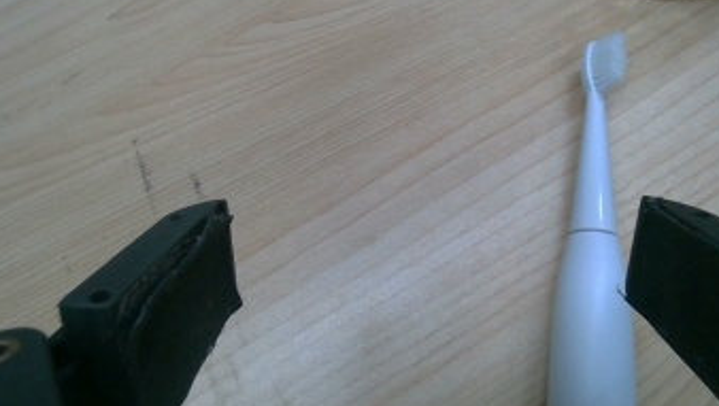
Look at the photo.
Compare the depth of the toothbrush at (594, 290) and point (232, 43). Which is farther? Point (232, 43) sits farther back.
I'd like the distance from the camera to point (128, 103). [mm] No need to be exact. 228 mm, roughly.
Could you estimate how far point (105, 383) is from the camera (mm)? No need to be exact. Roughly 64 mm.
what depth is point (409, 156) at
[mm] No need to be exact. Around 191 mm.
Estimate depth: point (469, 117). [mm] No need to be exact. Roughly 192 mm from the viewpoint.
